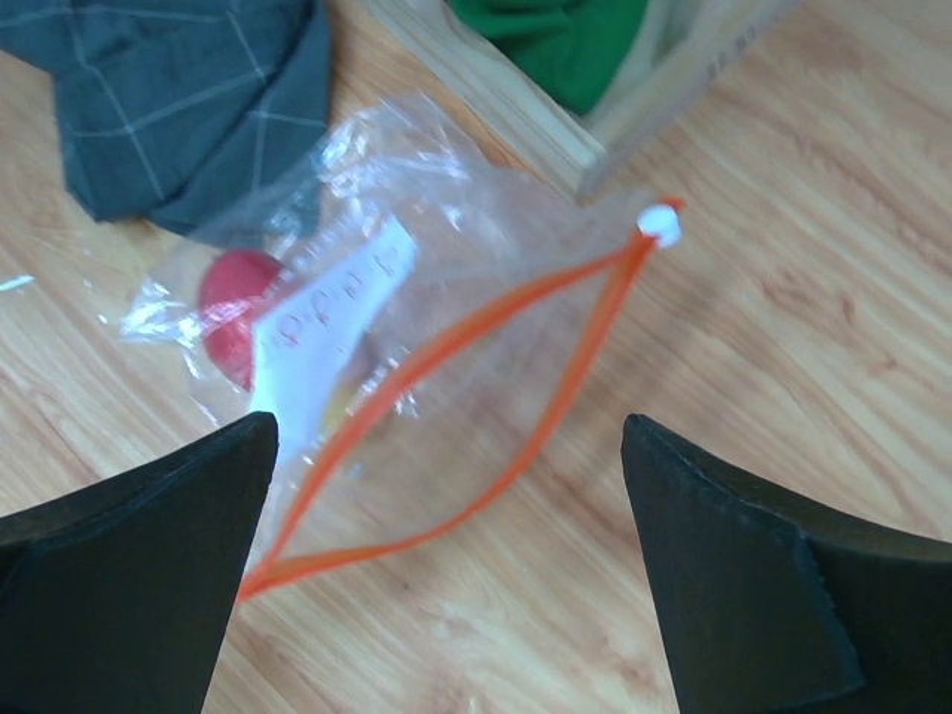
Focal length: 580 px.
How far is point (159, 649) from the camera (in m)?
0.096
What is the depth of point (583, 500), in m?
0.330
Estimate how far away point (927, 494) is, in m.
0.316
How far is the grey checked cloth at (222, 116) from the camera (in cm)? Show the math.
Actual size ~ 16.6 cm
Opposite edges: (57, 116), (326, 116)
Apparent size = 326 - 57 = 269 px
Depth = focal length * actual size / apparent size = 580 * 16.6 / 269 = 35.8 cm
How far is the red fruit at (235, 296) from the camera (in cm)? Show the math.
Actual size ~ 6.5 cm
Opposite edges: (217, 365), (248, 250)
Apparent size = sqrt((248 - 217)**2 + (365 - 250)**2) = 119 px
Depth = focal length * actual size / apparent size = 580 * 6.5 / 119 = 31.7 cm
